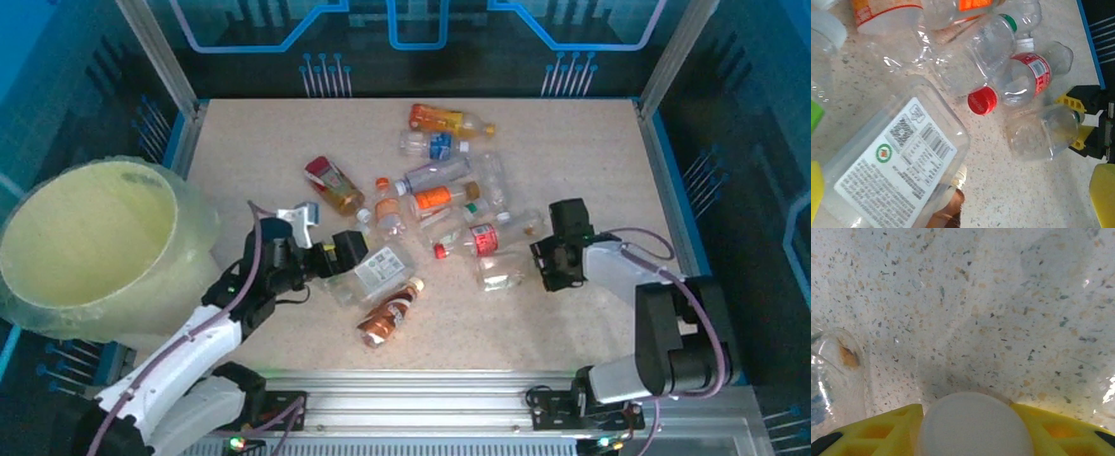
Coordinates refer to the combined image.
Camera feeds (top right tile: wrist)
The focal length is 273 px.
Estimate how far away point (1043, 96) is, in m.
0.461
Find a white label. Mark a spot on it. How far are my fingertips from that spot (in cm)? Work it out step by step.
Where the fingertips would meet: at (955, 176), depth ≈ 9.3 cm
White label: at (904, 164), depth ≈ 19.1 cm
Ahead = object depth - fingertip depth = 19.1 - 9.3 = 9.8 cm
Right of the fingertips ≈ -3.5 cm
Down from the fingertips ≈ 2.8 cm
Total distance = √(ahead² + right² + down²) = √(9.8² + (-3.5)² + 2.8²) = 10.8 cm
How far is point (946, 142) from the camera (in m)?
0.221
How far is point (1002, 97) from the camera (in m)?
0.312
